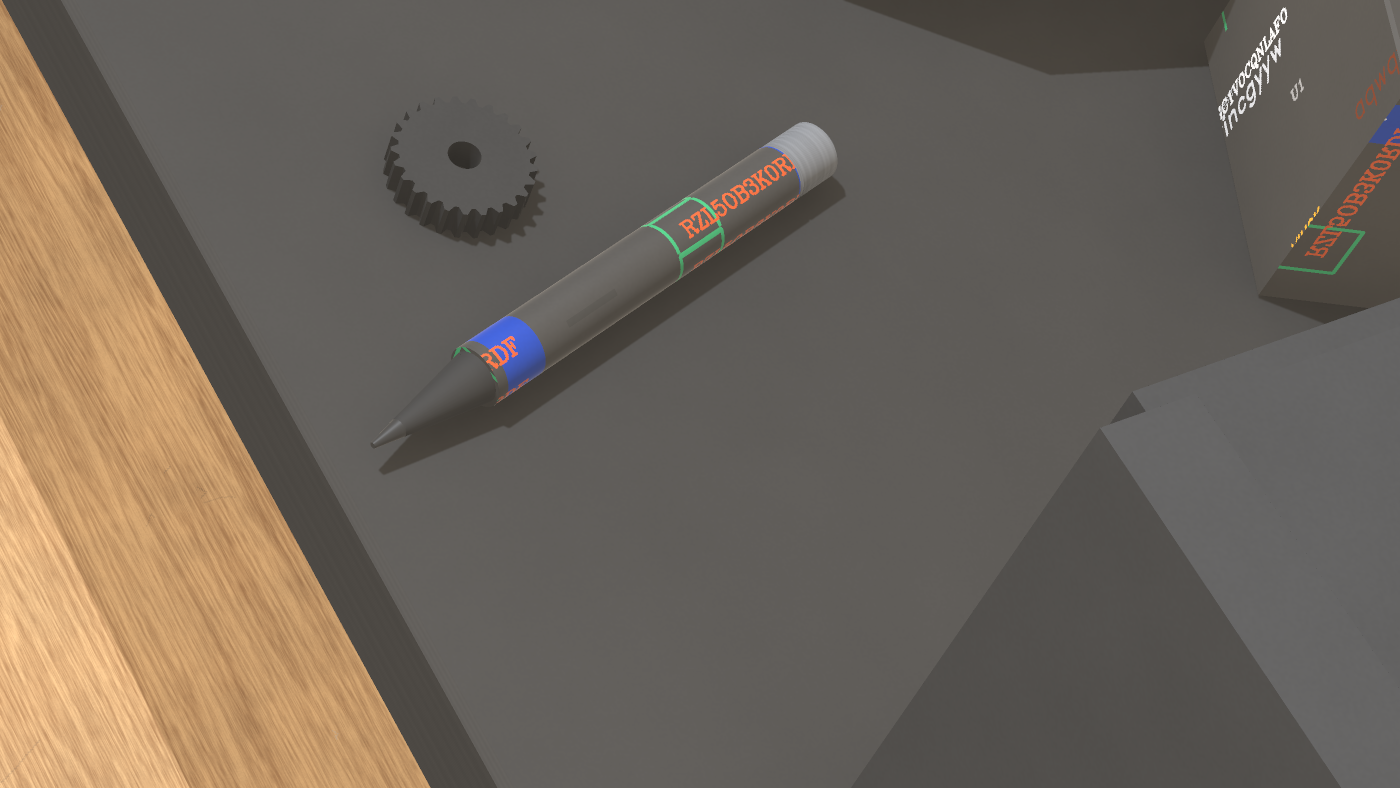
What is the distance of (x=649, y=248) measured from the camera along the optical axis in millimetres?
627

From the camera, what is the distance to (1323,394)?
1.370ft

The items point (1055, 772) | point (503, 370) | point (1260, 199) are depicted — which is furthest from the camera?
point (1260, 199)

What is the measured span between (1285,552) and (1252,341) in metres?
0.282

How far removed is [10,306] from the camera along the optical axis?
4.639 ft

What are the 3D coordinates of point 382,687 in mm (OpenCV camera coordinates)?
(-60, 56, 598)

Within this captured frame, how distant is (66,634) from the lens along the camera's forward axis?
1329 mm

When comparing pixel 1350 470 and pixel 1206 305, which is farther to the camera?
pixel 1206 305

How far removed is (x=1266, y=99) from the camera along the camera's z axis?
0.690m

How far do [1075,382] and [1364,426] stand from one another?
240 millimetres

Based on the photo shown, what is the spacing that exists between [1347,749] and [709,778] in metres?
0.209

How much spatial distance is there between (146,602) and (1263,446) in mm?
993

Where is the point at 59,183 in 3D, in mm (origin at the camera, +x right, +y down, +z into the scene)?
(-297, -98, 1460)

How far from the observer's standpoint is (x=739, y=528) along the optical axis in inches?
24.04

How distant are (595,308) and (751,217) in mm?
46

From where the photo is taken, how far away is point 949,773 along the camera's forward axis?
0.456m

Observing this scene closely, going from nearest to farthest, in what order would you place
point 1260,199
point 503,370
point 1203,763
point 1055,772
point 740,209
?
point 1203,763, point 1055,772, point 503,370, point 740,209, point 1260,199

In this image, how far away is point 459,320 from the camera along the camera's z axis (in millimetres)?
620

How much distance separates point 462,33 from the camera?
2.173ft

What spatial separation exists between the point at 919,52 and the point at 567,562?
16.6 cm

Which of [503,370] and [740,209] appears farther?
[740,209]

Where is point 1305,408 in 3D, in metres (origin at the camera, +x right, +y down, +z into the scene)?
(0.080, 0.002, 0.415)
